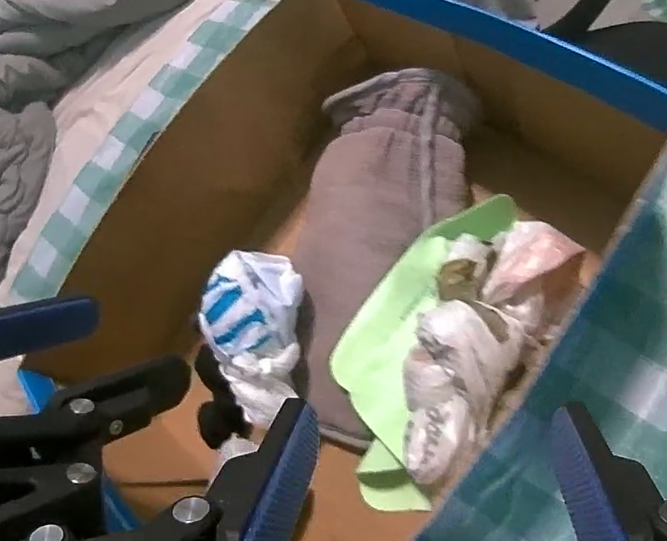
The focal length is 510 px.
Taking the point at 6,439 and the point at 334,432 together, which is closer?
the point at 6,439

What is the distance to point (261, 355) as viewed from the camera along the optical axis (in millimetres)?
259

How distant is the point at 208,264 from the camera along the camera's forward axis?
13.95 inches

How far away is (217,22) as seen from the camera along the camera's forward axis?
0.478 metres

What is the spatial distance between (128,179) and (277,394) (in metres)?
0.146

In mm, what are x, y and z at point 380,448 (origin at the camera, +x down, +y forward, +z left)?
(93, 258, -22)

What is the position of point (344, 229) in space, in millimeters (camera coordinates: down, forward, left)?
(-22, 273, -6)

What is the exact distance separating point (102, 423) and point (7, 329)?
0.070 meters

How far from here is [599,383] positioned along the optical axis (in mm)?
243

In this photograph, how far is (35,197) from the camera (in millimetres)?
982

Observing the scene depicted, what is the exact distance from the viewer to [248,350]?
25.6 cm

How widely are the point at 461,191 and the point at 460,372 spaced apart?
0.111m

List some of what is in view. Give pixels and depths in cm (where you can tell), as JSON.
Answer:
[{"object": "green sheet", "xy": [405, 321]}, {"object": "knotted white-and-pink plastic bag", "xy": [480, 330], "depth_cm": 21.4}]

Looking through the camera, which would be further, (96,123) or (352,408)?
(96,123)

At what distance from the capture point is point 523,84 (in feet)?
0.782

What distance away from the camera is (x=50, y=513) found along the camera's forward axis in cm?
9.1

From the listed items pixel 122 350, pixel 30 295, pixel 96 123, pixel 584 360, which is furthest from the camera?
pixel 96 123

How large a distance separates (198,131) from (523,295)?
0.204m
